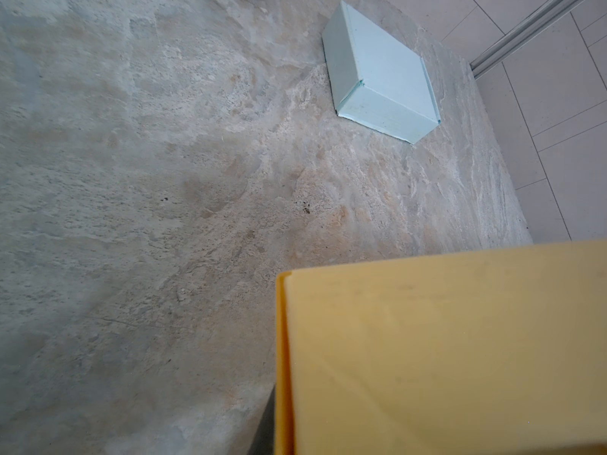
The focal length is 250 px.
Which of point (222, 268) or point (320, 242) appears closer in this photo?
point (222, 268)

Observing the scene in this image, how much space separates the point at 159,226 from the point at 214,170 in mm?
57

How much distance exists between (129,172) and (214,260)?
74 mm

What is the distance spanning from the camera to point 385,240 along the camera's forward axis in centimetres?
28.3

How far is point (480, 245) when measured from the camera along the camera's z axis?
412mm

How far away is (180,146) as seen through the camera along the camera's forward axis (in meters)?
0.185

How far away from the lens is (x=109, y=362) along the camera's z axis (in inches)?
5.02

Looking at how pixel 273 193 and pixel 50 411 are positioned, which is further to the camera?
pixel 273 193

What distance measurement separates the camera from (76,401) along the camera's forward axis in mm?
116

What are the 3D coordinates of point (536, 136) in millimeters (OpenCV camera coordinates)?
(544, -197, 620)

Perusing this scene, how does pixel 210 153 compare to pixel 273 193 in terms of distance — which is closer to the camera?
pixel 210 153

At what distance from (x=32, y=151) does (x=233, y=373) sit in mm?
165

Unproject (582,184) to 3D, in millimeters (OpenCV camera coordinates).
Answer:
(588, -85, 558)

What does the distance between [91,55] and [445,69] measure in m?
0.628

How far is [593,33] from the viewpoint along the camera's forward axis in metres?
0.558

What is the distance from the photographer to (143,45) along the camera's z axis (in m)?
0.194

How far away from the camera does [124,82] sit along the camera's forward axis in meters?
0.177
